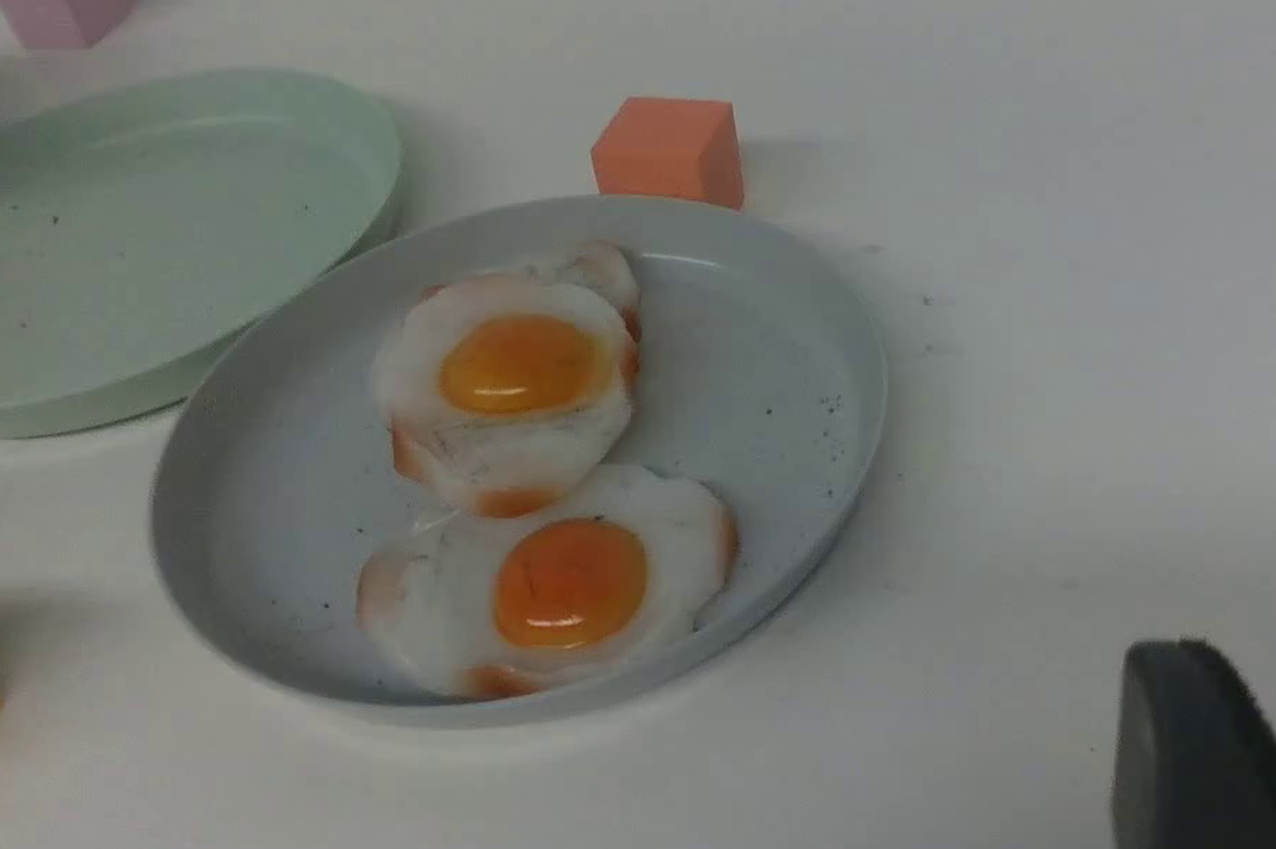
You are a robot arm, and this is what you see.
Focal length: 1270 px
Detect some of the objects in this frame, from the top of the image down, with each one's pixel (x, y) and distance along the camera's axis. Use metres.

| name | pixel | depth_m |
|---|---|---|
| orange block | [672, 147] | 0.383 |
| gray plate | [763, 381] | 0.350 |
| fried egg | [497, 392] | 0.330 |
| fried egg | [621, 569] | 0.296 |

